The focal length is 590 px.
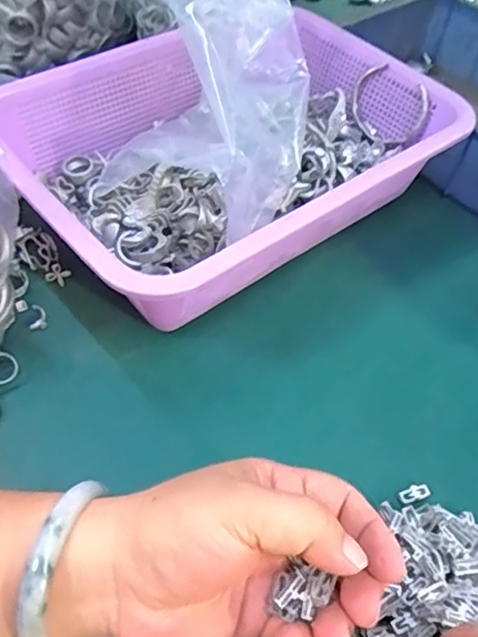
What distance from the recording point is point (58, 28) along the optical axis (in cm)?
49.7

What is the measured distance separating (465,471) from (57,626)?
0.23 meters

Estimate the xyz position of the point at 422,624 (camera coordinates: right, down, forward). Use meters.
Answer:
(0.083, 0.138, 0.268)

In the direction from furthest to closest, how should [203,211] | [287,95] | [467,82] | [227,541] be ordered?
[467,82] → [287,95] → [203,211] → [227,541]

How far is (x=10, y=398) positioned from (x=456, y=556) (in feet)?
0.84

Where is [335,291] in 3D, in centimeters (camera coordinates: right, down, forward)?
(6.7, -1.9, 40.8)

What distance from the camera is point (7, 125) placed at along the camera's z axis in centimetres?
40.2

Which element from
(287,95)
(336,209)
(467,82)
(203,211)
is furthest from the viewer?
(467,82)

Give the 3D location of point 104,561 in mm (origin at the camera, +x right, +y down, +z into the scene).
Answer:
(-50, 89, 218)

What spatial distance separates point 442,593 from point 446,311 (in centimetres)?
19.5

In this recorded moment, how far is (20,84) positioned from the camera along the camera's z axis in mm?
398

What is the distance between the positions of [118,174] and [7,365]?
15.5 cm

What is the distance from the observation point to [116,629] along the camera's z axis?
8.63 inches

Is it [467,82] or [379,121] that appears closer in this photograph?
[379,121]

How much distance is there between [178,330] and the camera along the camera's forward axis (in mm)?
378

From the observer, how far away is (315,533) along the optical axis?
0.21 meters

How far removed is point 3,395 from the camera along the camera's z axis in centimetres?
34.3

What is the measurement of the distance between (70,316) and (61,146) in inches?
5.57

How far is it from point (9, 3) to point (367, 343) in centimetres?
39.0

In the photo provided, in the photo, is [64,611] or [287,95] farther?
[287,95]

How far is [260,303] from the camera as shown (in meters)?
0.40

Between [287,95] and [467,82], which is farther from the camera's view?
[467,82]

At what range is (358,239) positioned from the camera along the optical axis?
1.456ft
